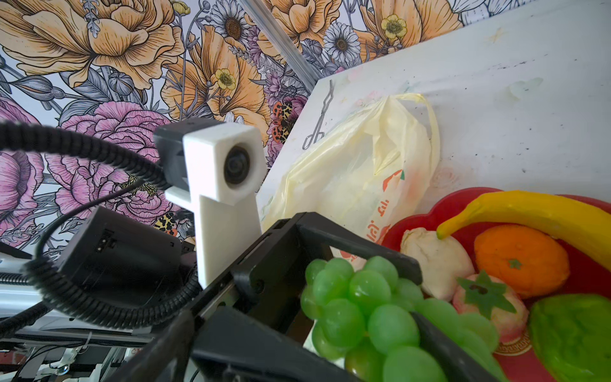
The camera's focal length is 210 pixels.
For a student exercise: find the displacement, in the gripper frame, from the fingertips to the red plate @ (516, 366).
Right by 0.213 metres; down by 0.138 metres; forward by 0.054 metres.

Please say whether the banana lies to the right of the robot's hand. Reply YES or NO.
YES.

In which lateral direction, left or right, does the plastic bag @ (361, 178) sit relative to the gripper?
Right.

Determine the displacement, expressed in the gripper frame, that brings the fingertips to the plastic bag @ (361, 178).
Right by 0.134 metres; down by 0.072 metres; forward by 0.356 metres.

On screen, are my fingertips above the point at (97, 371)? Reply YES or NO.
YES.

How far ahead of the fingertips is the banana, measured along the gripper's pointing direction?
~0.107 metres.

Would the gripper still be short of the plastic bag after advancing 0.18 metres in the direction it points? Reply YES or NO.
YES.

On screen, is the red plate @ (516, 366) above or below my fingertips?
Below.

